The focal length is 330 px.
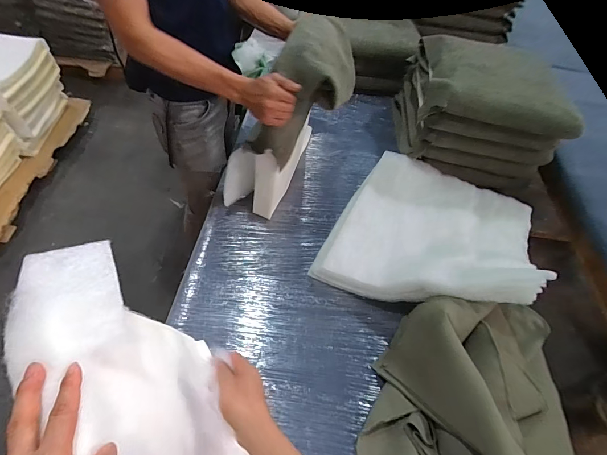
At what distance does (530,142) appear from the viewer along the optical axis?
954mm

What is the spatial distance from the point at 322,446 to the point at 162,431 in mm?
346

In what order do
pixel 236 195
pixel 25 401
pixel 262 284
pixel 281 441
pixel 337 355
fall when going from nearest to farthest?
1. pixel 25 401
2. pixel 281 441
3. pixel 337 355
4. pixel 262 284
5. pixel 236 195

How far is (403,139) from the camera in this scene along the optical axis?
1245 millimetres

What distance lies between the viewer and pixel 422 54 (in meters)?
1.132

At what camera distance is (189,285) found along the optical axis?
83.9cm

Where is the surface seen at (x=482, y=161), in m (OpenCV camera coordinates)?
(0.562, -0.209, 1.042)

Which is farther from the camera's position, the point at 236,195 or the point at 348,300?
the point at 236,195

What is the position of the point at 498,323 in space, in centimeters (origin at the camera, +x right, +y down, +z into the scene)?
(50.4, 24.8, 85.6)

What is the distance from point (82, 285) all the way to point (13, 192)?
64.39 inches

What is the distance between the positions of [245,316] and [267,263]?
0.161 metres

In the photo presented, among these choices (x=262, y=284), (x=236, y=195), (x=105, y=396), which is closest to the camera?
(x=105, y=396)

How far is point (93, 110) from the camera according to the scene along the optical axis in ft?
6.741

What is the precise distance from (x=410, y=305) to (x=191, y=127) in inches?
30.20

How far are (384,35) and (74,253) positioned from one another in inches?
52.66

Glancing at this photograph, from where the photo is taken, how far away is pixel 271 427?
1.424 feet

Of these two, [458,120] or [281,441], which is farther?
[458,120]

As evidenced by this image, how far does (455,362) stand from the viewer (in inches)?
24.35

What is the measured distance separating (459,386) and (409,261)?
12.67 inches

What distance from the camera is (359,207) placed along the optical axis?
0.974 metres

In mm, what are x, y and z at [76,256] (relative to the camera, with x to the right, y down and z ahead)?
(-293, 37, 427)

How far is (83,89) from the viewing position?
204.5cm

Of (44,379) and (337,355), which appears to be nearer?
(44,379)
